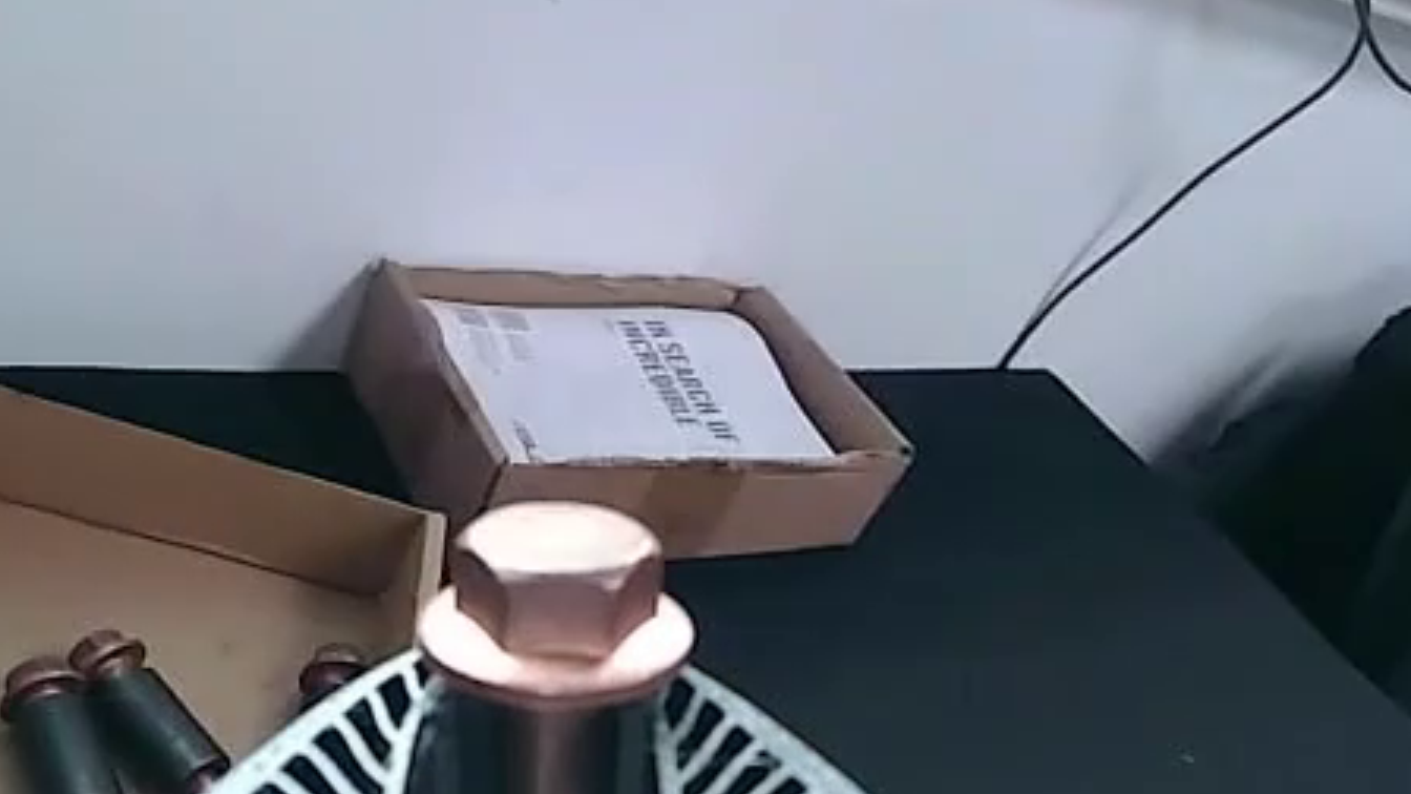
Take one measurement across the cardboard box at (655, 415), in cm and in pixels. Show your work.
Actual span ≈ 22.2 cm
Endpoints: (364, 400), (892, 428)
Span in pixels = sqrt((892 - 364)^2 + (428 - 400)^2) = 529 px
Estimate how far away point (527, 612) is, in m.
0.115
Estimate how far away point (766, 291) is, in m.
0.654
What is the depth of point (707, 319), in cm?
64.3
